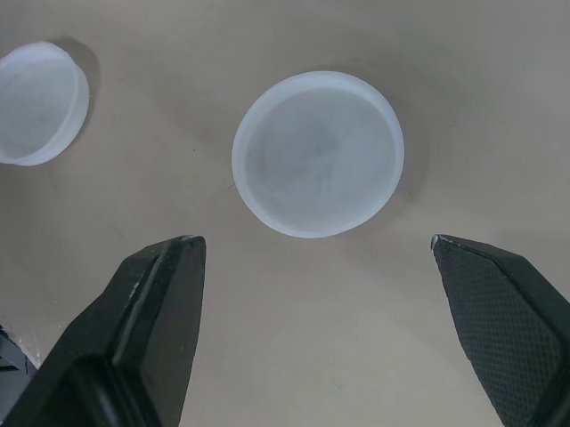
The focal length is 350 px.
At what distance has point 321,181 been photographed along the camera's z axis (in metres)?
0.13

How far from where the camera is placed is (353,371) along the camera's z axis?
0.396 feet

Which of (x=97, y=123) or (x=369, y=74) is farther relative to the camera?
(x=97, y=123)

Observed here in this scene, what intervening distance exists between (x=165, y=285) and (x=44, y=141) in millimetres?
161

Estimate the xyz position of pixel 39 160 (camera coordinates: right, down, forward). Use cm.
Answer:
(-12.4, -2.7, 17.6)

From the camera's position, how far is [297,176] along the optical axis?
13.4cm

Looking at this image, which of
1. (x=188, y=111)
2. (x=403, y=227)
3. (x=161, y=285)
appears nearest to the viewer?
(x=161, y=285)

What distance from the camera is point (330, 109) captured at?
13.4cm

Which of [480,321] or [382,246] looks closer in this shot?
[480,321]

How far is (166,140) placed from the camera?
0.528 feet

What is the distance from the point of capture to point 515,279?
2.70 inches

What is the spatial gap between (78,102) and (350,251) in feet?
0.51

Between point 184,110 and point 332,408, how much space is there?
0.450 ft

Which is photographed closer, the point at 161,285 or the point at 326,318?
the point at 161,285

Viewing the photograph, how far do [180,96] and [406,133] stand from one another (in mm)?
103

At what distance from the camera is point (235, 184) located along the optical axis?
0.453ft

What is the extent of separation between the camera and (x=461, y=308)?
0.09 m

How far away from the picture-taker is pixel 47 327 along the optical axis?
0.16 metres

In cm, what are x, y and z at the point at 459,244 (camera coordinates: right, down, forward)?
(4.3, 0.7, 8.6)

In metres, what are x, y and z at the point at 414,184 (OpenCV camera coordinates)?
(0.047, -0.011, 0.127)

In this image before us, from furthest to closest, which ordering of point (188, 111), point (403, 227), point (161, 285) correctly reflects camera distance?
point (188, 111)
point (403, 227)
point (161, 285)

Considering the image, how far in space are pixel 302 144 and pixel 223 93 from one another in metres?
0.05

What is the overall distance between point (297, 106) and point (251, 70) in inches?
1.30
